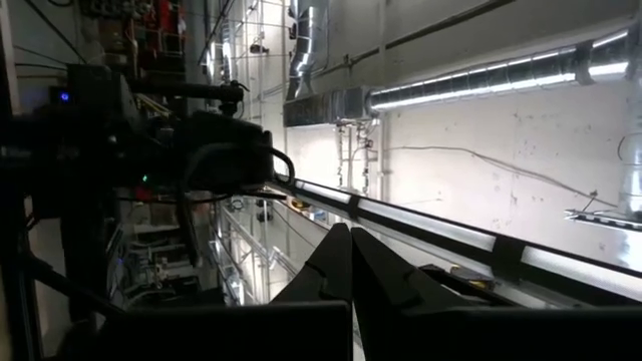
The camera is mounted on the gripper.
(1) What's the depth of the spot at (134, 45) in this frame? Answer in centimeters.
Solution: 469.3
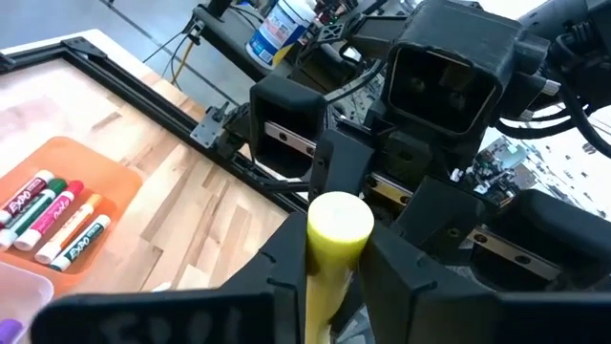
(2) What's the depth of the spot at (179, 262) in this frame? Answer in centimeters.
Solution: 49.6
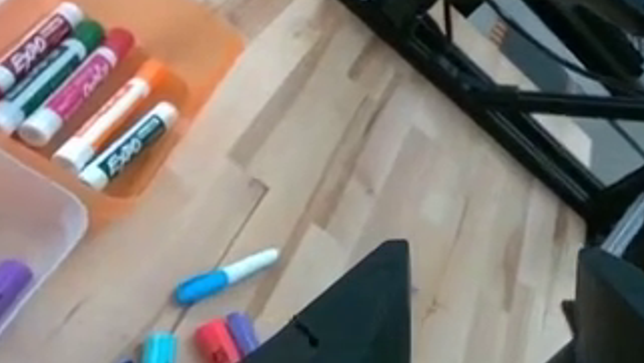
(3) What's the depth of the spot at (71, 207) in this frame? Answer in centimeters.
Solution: 38.1
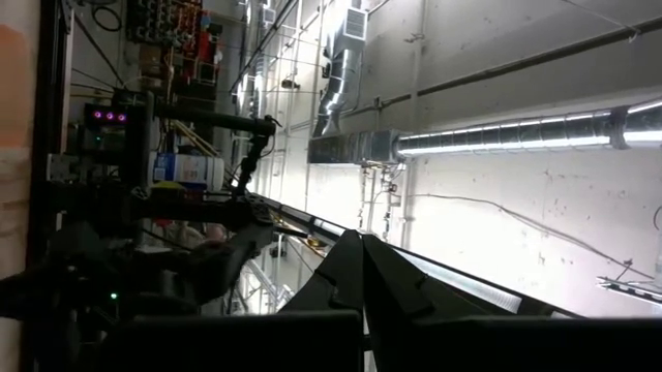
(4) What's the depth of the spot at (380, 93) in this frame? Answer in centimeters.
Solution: 368.5
